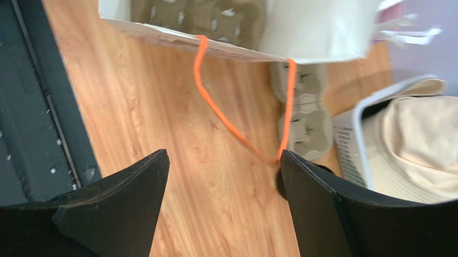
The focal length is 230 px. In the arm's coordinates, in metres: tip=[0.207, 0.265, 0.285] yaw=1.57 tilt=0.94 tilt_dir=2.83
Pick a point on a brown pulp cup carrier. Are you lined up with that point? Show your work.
Brown pulp cup carrier: at (310, 130)
Where the gripper would land, going straight down: (167, 138)
Error right in the image ≈ 0.280 m
Error up in the image ≈ 0.009 m
Image right, in the arm's axes = (cos(yaw), sin(yaw)) = (cos(1.57), sin(1.57)) = (0.001, 1.000)
Image up, in the arm's axes = (-sin(yaw), cos(yaw)) = (-1.000, 0.001)
Move = error right × image right + error up × image up = 0.280 × (0.001, 1.000) + 0.009 × (-1.000, 0.001) = (-0.009, 0.280) m
New position = tip + move = (0.207, 0.265) + (-0.009, 0.280) = (0.198, 0.545) m
Length of the move = √((-0.009)² + 0.280²) = 0.280 m
Lined up (within 0.02 m)? 0.280 ≥ 0.02, so no
